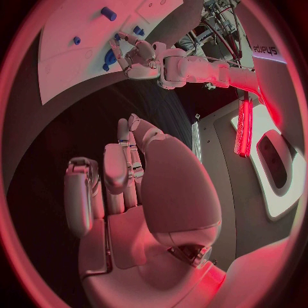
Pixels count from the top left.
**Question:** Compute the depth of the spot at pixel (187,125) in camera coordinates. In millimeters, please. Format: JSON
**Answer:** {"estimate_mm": 2224}

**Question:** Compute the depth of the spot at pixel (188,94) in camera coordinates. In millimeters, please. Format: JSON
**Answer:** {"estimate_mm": 2111}

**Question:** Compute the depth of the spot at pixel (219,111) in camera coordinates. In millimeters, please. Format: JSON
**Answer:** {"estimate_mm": 2025}

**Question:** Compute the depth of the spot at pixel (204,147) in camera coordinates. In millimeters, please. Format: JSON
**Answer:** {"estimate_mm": 1746}

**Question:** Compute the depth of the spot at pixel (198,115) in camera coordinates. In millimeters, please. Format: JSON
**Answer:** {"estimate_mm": 2393}

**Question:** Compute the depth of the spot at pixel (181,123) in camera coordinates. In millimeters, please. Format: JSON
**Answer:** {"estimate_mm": 1827}

